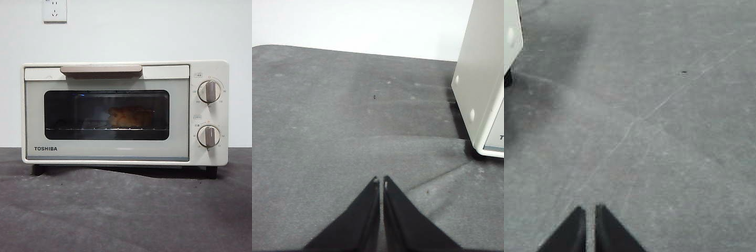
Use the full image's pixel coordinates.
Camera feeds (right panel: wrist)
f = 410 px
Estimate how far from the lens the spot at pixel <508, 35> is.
approximately 373 millimetres
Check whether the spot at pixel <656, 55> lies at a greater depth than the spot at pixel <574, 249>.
yep
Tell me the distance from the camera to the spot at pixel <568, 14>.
approximately 587 millimetres
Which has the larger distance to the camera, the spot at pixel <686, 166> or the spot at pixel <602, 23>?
the spot at pixel <602, 23>
